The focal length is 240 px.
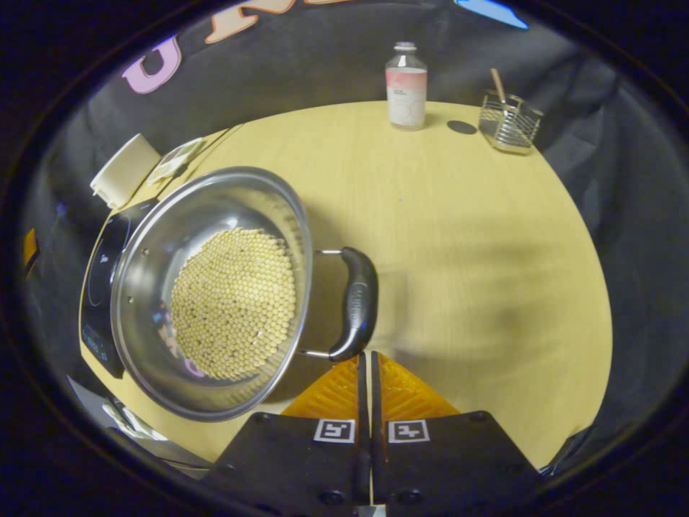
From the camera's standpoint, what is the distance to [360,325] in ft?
0.41

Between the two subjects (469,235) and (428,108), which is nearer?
(469,235)

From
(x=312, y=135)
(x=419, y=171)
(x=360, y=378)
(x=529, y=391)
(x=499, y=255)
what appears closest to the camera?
(x=360, y=378)

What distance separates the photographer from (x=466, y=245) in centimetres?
21.6

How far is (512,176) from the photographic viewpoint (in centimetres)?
25.3

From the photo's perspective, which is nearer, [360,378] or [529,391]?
[360,378]

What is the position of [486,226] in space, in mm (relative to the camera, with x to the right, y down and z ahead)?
(159, -43, 222)

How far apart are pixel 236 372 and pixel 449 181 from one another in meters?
0.36

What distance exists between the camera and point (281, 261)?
0.799 ft

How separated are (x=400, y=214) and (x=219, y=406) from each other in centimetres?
28.5

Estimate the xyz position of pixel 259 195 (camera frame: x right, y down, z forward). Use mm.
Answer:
(-90, -74, 222)

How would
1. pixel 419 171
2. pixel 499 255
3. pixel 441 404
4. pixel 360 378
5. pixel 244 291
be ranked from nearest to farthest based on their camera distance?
1. pixel 441 404
2. pixel 360 378
3. pixel 499 255
4. pixel 244 291
5. pixel 419 171

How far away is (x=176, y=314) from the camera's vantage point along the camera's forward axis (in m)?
0.24

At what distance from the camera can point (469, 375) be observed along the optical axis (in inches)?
6.08

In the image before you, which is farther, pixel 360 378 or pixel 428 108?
pixel 428 108

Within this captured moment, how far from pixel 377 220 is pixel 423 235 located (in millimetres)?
54

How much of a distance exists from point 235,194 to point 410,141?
27.8cm

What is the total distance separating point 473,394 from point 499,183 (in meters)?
0.29

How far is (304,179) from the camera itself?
30.7 centimetres

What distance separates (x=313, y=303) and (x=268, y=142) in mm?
379

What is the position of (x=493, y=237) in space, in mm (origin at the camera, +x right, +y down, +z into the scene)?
(163, -28, 214)

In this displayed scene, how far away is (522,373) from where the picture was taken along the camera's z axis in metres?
0.14

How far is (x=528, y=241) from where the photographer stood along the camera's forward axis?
0.20 meters
